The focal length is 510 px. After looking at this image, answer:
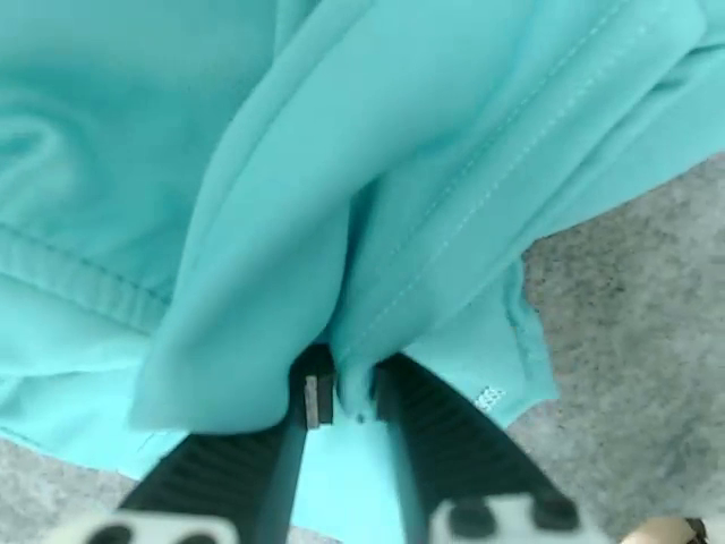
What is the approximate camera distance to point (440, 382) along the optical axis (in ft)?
0.373

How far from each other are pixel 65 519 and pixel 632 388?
0.192m

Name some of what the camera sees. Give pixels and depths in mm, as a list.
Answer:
- teal shirt (431, 170): 107 mm

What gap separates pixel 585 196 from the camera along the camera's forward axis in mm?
118

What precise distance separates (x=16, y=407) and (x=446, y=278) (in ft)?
0.378

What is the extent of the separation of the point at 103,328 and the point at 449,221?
3.13 inches

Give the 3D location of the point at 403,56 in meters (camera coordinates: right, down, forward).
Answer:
(0.008, -0.039, 0.091)

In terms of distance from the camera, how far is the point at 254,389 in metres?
0.099

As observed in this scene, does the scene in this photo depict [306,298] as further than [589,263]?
No

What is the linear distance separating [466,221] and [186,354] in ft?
0.203

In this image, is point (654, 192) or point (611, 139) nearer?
point (611, 139)

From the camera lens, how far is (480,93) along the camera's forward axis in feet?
0.326

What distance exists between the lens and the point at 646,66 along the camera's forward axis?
0.331ft

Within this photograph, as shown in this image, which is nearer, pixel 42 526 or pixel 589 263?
pixel 589 263

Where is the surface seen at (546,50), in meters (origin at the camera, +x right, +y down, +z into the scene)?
(0.036, -0.043, 0.099)

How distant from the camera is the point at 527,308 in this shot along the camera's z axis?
139 millimetres

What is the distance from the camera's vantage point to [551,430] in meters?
0.173

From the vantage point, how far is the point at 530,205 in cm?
11.0
